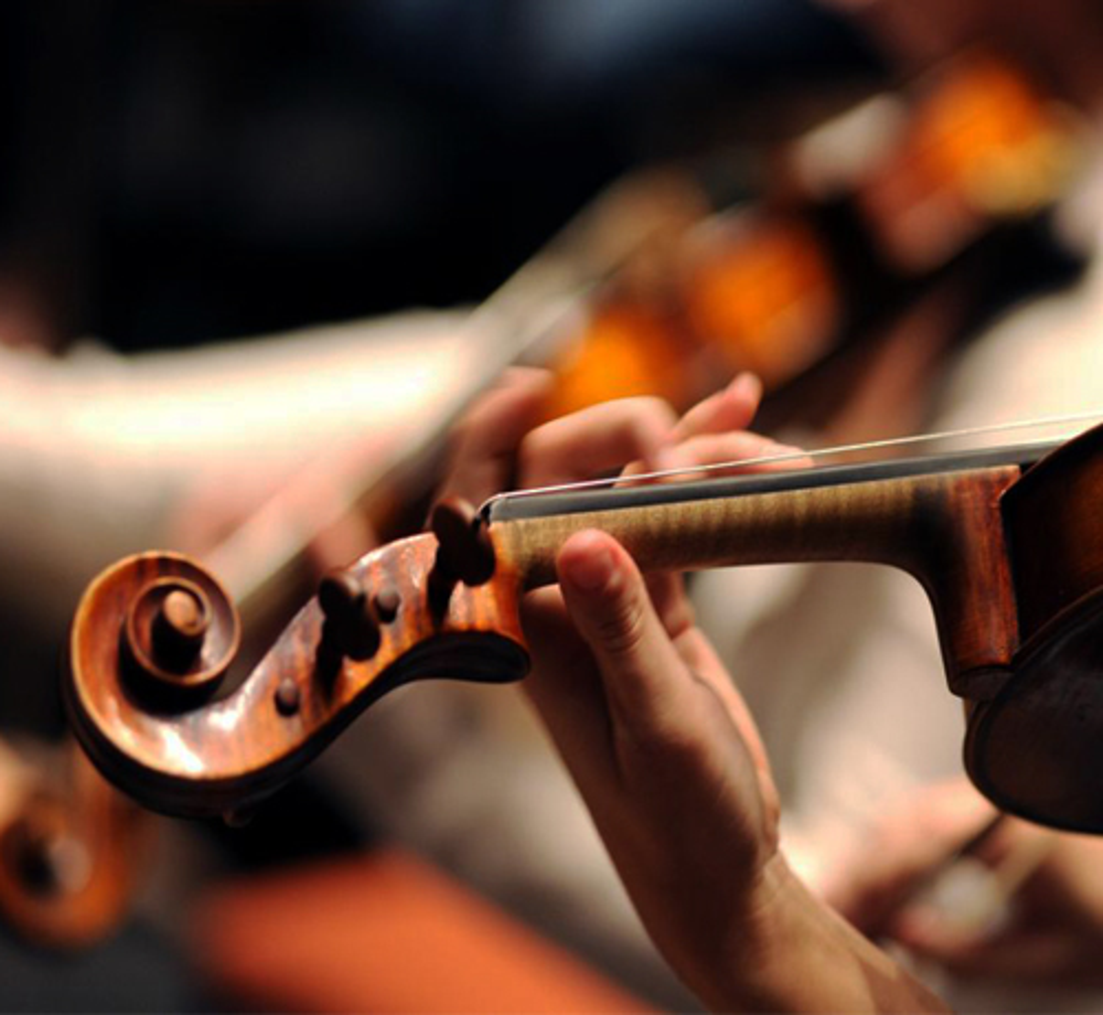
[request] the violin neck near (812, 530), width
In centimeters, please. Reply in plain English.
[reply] The width across the violin neck near (812, 530) works out to 2.1 centimetres.
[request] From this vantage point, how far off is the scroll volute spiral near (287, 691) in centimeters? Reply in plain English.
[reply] The camera is separated from the scroll volute spiral near (287, 691) by 54.0 centimetres.
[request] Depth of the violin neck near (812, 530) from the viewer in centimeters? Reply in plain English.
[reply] The distance between the lens and the violin neck near (812, 530) is 57.4 centimetres.
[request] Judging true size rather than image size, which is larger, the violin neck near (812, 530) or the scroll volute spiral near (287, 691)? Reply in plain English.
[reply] Between the violin neck near (812, 530) and the scroll volute spiral near (287, 691), the one that would be longer end to end is the violin neck.
